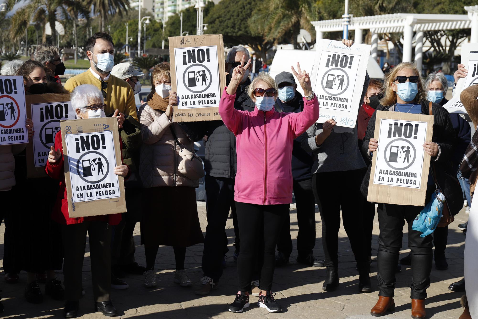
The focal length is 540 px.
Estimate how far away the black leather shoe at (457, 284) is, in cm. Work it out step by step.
Edge pixels: (448, 286), (465, 286)
Actual span parallel to the image plane ≈ 15.4 cm
Span in pixels = 465 − 448 = 17 px
Distance from the camera = focal length × actual span / span in pixels = 540 × 15.4 / 17 = 489.2 cm
